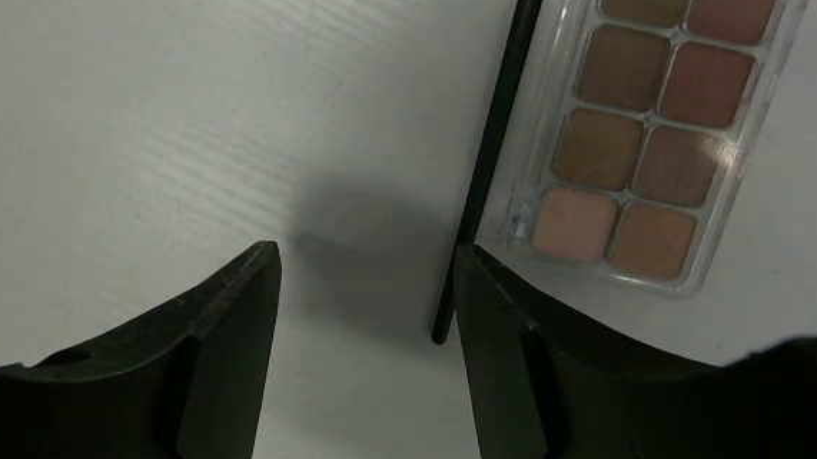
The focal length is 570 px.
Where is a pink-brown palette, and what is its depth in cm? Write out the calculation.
Pixel: (654, 49)
Opposite edges: (566, 8), (776, 75)
Apparent size = √((776 − 566)² + (75 − 8)²) = 220 px
Physical size ≈ 5.5 cm
Depth = focal length × physical size ÷ apparent size = 570 × 5.5 ÷ 220 = 14.2 cm
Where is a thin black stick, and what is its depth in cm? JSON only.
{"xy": [511, 76], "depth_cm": 14.5}
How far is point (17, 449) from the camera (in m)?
0.047
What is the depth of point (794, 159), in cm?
14.5
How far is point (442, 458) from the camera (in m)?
0.175
